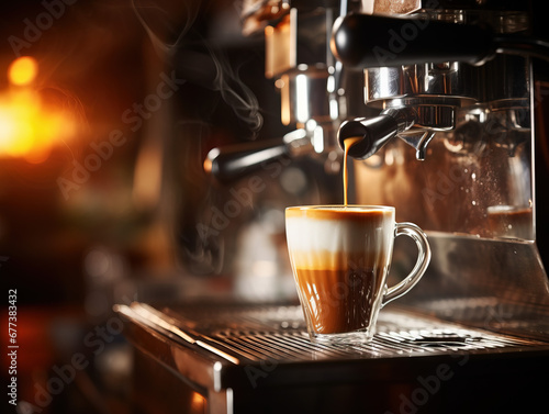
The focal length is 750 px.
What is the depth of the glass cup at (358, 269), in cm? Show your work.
Opposite edges: (288, 257), (431, 257)
Actual span ≈ 12.2 cm
Apparent span = 431 - 288 = 143 px
Distance from the camera = focal length × actual span / apparent span = 750 × 12.2 / 143 = 64.0 cm
